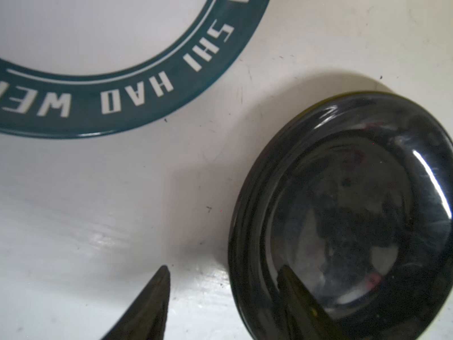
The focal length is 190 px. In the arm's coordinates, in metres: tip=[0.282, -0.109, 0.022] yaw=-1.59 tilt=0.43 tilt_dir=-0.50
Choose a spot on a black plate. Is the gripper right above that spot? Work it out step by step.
Black plate: pixel (351, 207)
Going straight down, the gripper lands at: (216, 259)
Offset right in the picture ≈ 0.081 m
Offset up in the picture ≈ 0.027 m
Picture right, in the arm's axes = (cos(yaw), sin(yaw)) = (cos(-1.59), sin(-1.59)) = (-0.019, -1.000)
Picture up, in the arm's axes = (-sin(yaw), cos(yaw)) = (1.000, -0.019)
Move = offset right · picture right + offset up · picture up = 0.081 · (-0.019, -1.000) + 0.027 · (1.000, -0.019) = (0.025, -0.082) m
New position = tip + move = (0.282, -0.109) + (0.025, -0.082) = (0.307, -0.191) m
Length of the move = √(0.025² + (-0.082)²) = 0.086 m
Lined up (within 0.02 m)? 0.086 ≥ 0.02, so no
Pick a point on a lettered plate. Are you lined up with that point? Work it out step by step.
Lettered plate: pixel (70, 68)
Going straight down, the gripper lands at: (216, 259)
Offset right in the picture ≈ -0.064 m
Offset up in the picture ≈ 0.091 m
Picture right, in the arm's axes = (cos(yaw), sin(yaw)) = (cos(-1.59), sin(-1.59)) = (-0.019, -1.000)
Picture up, in the arm's axes = (-sin(yaw), cos(yaw)) = (1.000, -0.019)
Move = offset right · picture right + offset up · picture up = -0.064 · (-0.019, -1.000) + 0.091 · (1.000, -0.019) = (0.092, 0.062) m
New position = tip + move = (0.282, -0.109) + (0.092, 0.062) = (0.374, -0.047) m
Length of the move = √(0.092² + 0.062²) = 0.111 m
Lined up (within 0.02 m)? 0.111 ≥ 0.02, so no
